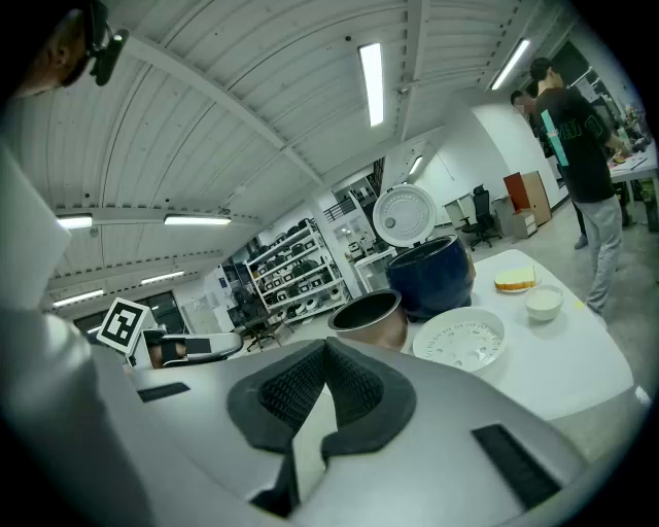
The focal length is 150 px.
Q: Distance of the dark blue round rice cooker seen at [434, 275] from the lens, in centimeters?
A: 36.3 cm.
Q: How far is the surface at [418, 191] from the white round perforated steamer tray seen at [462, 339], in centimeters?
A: approx 54.2 cm
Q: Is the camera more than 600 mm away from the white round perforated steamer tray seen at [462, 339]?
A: No
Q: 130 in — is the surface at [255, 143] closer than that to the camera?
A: Yes
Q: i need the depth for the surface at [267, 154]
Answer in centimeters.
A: Around 196.2 cm.
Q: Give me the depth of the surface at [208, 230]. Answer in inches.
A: The depth is 115.3 in.
